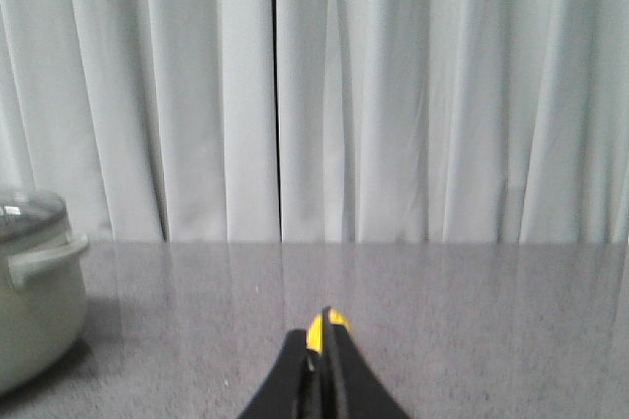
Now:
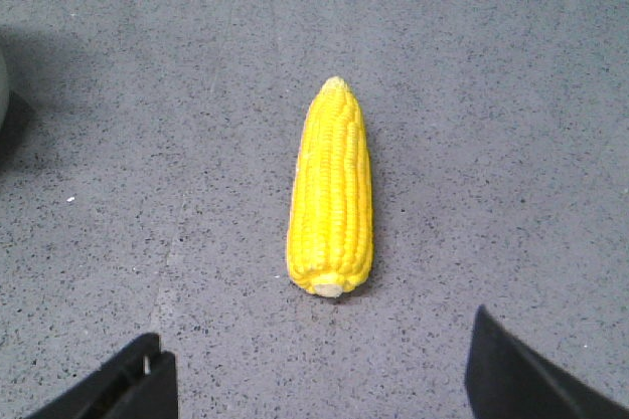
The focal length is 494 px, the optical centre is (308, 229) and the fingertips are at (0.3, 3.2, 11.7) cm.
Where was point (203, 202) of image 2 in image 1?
[222, 398]
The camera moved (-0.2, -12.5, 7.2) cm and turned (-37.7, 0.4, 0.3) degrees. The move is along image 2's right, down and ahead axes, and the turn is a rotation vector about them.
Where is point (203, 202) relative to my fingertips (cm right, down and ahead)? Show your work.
Match in image 1: (222, 398)
Lens distortion: small
With the camera's turn undone = (222, 398) rotated by (37.7, -0.4, -0.3) degrees = (218, 61)
Disparity in y = 61 - 202 = -141 px
Pixels from centre = 61 - 229 = -168 px
Depth = (focal length * move down - pixels from centre * move ahead) / disparity = (494 * (-12.5) - (-168) * 7.2) / (-141) = (-6175 - (-1209.6)) / (-141) = -4965.4 / (-141) = 35.2 cm
Right of the camera = (x - centre x) * depth / focal length = (203 - 308) * 35.2 / 494 = -7.5 cm
Down from the camera = (y - centre y) * depth / focal length = (202 - 229) * 35.2 / 494 = -1.9 cm
Offset = (right, down, depth) - fingertips = (-7.5, -1.9, 35.2) - (0.3, 3.2, 11.7) = (-7.8, -5.1, 23.5) cm
Between the fingers? no
